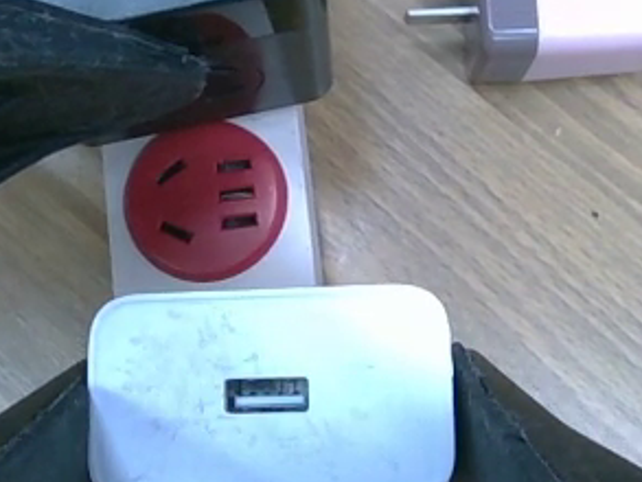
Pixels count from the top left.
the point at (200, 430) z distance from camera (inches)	5.0
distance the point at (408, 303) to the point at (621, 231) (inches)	4.3
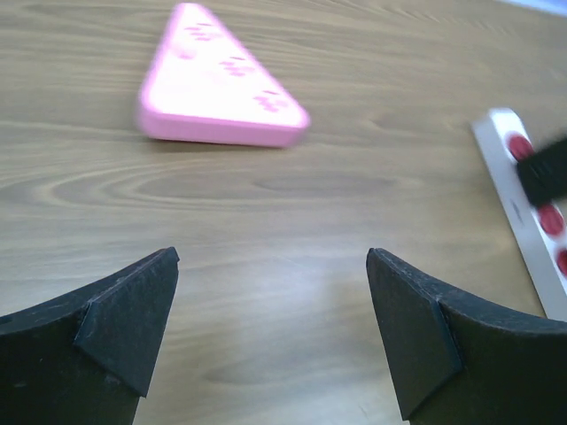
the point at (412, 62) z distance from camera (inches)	16.5
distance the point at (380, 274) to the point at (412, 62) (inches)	14.8
